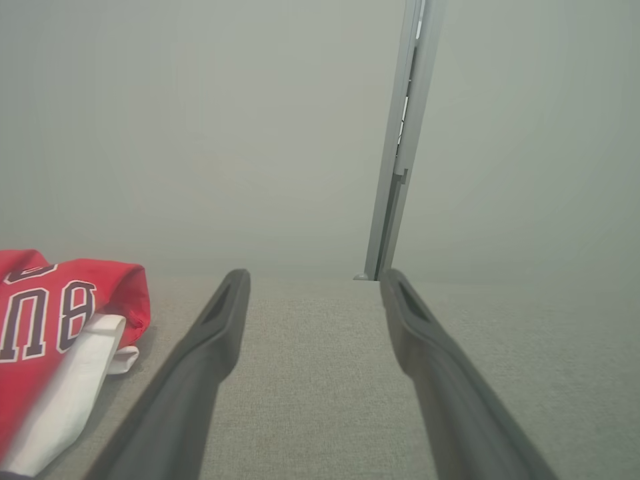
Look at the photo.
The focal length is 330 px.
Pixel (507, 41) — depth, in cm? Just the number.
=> 63.4
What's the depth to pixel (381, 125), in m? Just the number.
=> 0.675
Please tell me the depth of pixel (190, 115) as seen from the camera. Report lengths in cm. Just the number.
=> 62.6
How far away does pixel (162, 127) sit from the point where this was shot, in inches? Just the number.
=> 24.8
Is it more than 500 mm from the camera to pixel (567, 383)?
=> no
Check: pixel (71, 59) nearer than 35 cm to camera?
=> no
